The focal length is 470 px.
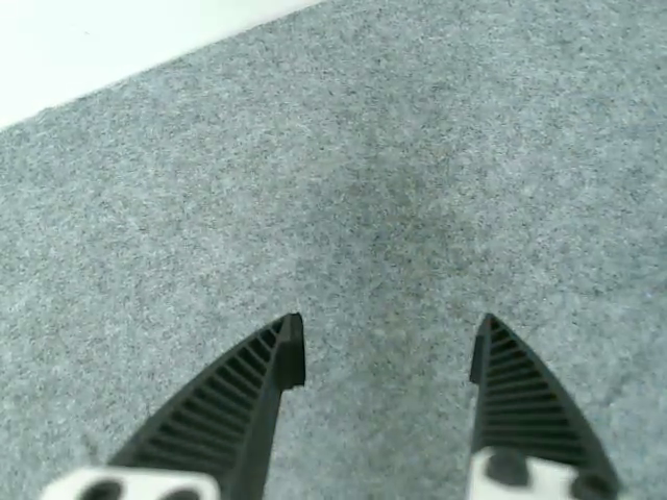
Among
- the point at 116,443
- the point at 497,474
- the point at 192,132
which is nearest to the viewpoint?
the point at 497,474

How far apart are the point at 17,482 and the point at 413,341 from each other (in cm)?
22.5

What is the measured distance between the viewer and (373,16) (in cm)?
31.9

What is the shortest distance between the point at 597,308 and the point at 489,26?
0.193 metres

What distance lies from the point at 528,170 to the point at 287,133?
0.492ft

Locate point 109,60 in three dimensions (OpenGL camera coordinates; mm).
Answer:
(-148, 127, -316)

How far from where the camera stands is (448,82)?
11.94 inches

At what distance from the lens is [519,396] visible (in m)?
0.095

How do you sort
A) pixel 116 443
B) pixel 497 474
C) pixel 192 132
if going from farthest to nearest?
pixel 192 132, pixel 116 443, pixel 497 474

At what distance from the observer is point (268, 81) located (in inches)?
12.16

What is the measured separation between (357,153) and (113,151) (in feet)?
0.510

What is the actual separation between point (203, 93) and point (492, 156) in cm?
18.9

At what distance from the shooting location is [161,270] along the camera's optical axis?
0.908ft

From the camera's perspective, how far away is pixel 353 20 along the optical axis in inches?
12.57

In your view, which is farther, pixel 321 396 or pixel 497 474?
pixel 321 396

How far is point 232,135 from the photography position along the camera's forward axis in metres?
0.299

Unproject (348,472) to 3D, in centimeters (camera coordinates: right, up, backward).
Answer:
(0.9, -11.4, -24.3)

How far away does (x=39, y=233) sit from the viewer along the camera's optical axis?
286 mm

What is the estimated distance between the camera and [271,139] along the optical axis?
29.8cm

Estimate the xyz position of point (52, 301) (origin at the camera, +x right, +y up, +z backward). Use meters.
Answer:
(-0.162, -0.030, -0.274)

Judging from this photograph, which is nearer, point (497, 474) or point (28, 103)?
point (497, 474)

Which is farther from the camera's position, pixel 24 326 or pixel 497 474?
pixel 24 326

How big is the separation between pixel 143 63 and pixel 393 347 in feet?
0.810
